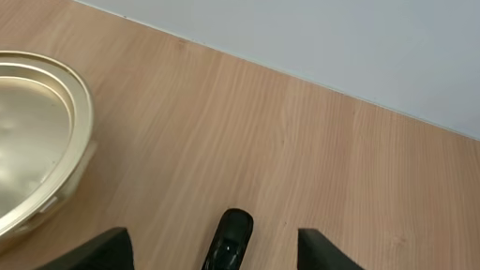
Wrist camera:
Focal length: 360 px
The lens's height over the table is 296 millimetres.
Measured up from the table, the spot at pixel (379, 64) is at 54 millimetres.
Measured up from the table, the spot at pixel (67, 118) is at 74 millimetres.
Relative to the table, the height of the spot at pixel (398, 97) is 20 millimetres.
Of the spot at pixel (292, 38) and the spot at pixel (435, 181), the spot at pixel (292, 38) is higher.
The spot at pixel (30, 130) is 70 millimetres above the table.
